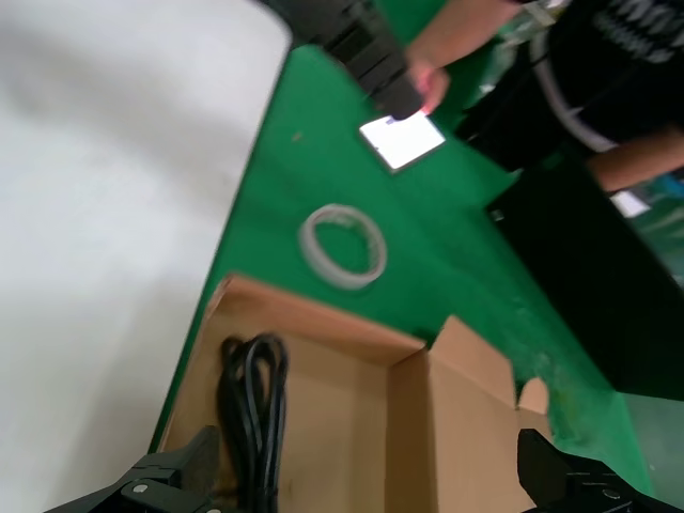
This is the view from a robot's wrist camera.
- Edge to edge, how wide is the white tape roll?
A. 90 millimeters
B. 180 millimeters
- A.
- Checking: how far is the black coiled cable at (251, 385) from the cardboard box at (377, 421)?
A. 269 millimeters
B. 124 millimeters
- B.
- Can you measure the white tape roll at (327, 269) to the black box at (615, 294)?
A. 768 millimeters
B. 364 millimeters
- B.
